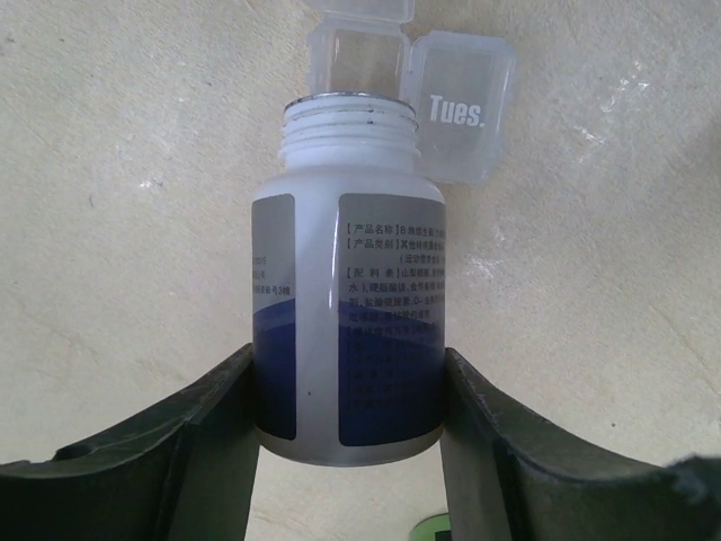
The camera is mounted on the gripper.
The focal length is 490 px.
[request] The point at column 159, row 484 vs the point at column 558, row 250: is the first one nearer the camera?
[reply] yep
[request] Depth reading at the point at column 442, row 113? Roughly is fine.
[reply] Somewhere near 16 cm.
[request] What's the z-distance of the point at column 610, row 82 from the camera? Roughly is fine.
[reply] Somewhere near 15 cm.
